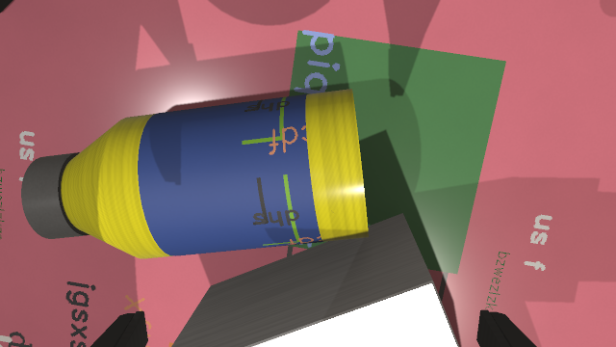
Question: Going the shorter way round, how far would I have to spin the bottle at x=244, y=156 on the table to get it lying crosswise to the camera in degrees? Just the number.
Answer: 7

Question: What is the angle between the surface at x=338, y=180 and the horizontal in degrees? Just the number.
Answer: 1

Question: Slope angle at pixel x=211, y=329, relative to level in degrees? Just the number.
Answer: 90

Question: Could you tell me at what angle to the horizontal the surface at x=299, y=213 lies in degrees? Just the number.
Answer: 21

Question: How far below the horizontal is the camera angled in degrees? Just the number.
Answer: 78

